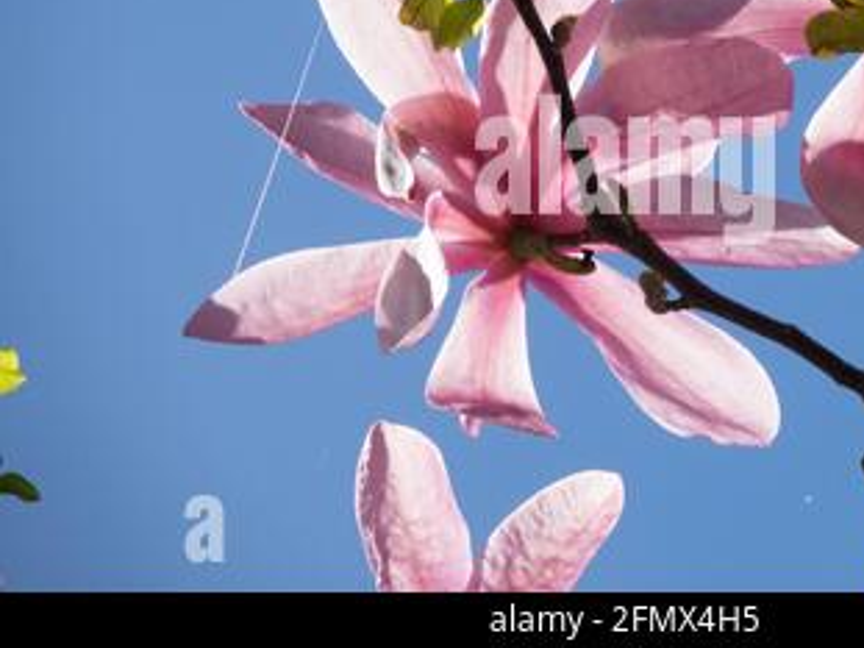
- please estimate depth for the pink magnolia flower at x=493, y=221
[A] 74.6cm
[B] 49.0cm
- A
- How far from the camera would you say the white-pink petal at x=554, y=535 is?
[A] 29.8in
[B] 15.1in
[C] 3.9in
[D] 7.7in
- A
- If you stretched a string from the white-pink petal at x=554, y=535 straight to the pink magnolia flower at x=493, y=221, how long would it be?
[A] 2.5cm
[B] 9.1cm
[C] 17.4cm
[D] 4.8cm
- B
